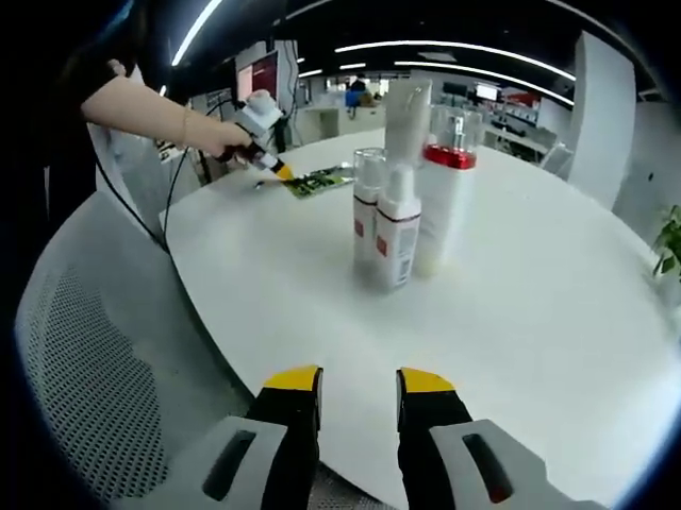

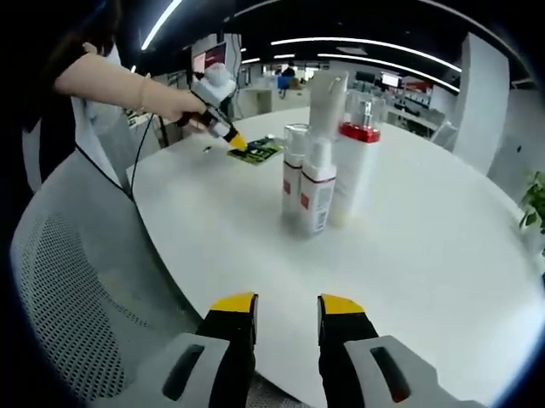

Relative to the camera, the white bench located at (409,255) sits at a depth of 194 mm.
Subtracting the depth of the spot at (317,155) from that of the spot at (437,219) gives 91 mm.
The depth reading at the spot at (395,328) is 127 mm.
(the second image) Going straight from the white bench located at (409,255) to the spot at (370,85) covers 5797 mm.
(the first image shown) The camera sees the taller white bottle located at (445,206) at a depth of 169 mm.
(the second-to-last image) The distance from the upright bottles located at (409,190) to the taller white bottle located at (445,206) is 40 mm.
